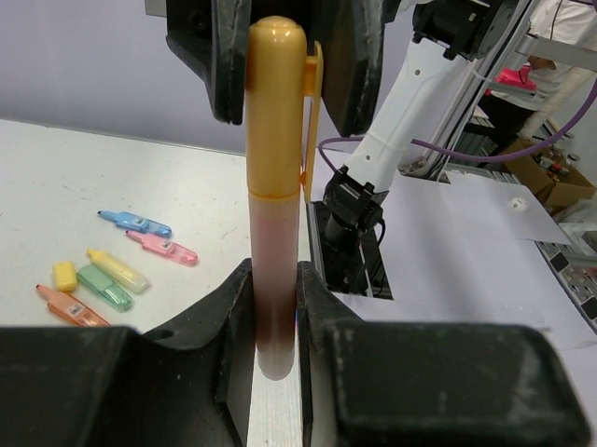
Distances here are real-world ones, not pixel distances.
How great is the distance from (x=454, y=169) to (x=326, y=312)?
0.948m

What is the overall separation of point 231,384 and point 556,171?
2798 millimetres

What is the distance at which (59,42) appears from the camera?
0.645 meters

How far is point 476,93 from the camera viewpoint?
2.364 feet

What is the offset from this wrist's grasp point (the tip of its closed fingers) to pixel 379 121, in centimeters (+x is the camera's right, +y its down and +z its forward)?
(11.9, -15.4, 32.7)

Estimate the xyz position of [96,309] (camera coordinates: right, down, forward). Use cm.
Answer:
(-24.6, 10.4, 45.8)

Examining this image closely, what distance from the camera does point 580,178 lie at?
217.2cm

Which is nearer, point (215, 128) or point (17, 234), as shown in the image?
point (17, 234)

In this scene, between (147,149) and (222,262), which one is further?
(147,149)

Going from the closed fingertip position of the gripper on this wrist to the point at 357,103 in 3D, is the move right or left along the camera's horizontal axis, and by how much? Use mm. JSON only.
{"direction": "right", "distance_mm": 18}

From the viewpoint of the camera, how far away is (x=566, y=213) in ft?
7.189

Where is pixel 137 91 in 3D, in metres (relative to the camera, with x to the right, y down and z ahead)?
(-0.302, -0.266, 0.713)

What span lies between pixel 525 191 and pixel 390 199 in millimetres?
416

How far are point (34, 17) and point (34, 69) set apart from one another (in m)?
0.094

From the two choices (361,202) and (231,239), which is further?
(231,239)

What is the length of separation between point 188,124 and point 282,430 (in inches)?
23.93

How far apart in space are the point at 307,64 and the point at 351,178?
0.446m

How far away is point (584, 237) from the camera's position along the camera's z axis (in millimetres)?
2037

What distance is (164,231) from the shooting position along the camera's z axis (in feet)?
1.831

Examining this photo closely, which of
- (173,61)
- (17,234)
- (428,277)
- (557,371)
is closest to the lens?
(557,371)

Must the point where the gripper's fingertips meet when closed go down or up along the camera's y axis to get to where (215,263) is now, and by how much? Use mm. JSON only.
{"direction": "down", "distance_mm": 38}

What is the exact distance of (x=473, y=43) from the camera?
0.395 m

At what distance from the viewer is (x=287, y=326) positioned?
4.91 inches

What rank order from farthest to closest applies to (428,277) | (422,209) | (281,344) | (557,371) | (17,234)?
(422,209) > (428,277) > (17,234) > (281,344) > (557,371)

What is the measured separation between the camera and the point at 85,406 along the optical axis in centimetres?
3.1

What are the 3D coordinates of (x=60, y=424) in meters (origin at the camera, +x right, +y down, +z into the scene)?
(-0.019, 0.016, 0.030)

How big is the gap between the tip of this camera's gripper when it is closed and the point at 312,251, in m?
0.463
